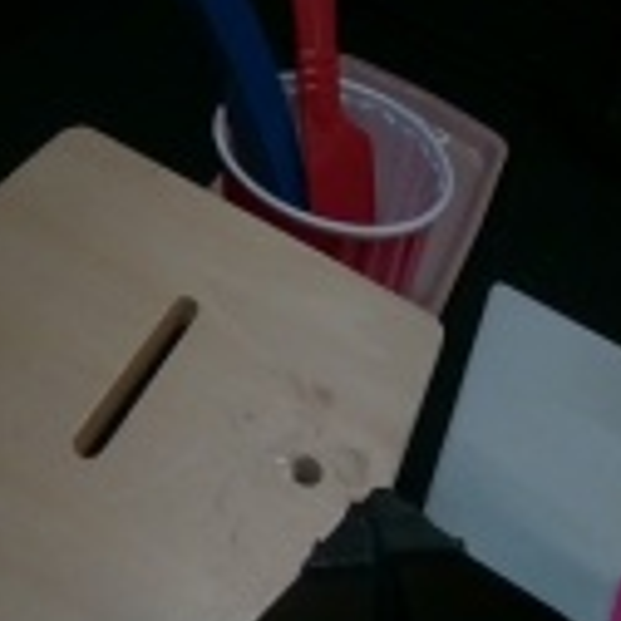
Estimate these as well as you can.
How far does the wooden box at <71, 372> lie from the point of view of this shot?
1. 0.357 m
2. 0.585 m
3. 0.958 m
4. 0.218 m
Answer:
4
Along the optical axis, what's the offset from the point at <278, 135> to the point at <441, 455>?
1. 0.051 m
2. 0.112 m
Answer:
1
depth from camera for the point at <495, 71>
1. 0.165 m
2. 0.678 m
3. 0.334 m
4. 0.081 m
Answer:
2
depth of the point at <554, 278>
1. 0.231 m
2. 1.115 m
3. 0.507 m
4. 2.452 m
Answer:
3
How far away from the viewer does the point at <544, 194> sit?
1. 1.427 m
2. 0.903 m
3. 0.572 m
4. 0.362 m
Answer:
3
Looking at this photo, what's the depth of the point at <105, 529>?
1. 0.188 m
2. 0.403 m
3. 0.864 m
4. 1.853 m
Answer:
1
